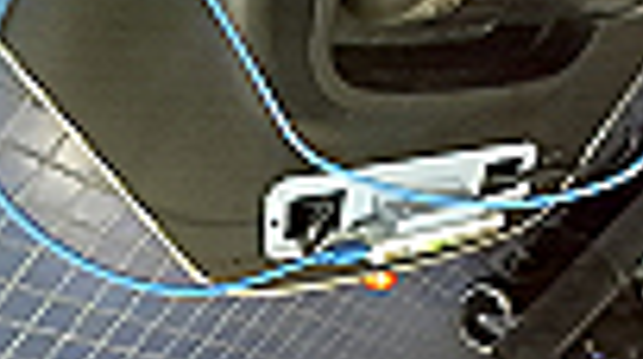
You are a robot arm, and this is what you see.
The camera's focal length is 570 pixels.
Q1. What is the depth value of pixel (318, 40)?
a) 16.2 centimetres
b) 6.0 centimetres
c) 9.8 centimetres
d) 26.7 centimetres
A1. d

Q2. pixel (141, 330) or pixel (507, 78) nearer to camera
a) pixel (141, 330)
b) pixel (507, 78)
A2. b

Q3. What is the distance between the camera and pixel (419, 210)?
a) 36.2 centimetres
b) 24.8 centimetres
c) 11.6 centimetres
d) 17.0 centimetres
A3. a

Q4. Can you see whether pixel (381, 166) or pixel (110, 292) is farther from the camera?
a) pixel (381, 166)
b) pixel (110, 292)
A4. b

Q5. Pixel (141, 330) to pixel (381, 166), how far?
a) 54.5 centimetres
b) 254.7 centimetres
c) 117.8 centimetres
A5. a

Q6. For this image, determine the depth of pixel (608, 66).
a) 43.0 centimetres
b) 20.7 centimetres
c) 10.0 centimetres
d) 4.8 centimetres
A6. a

